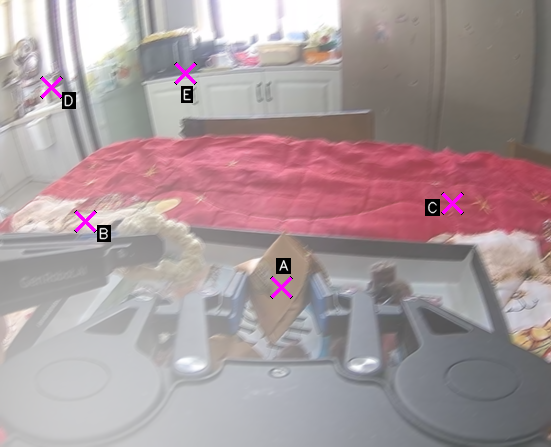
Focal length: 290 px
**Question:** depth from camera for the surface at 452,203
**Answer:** 30.2 centimetres

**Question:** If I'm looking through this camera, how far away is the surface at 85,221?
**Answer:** 33.2 centimetres

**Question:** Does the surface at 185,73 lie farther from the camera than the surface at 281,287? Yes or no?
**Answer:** yes

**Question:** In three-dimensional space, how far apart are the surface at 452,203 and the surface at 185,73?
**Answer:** 183.0 centimetres

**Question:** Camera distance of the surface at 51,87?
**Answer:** 246.5 centimetres

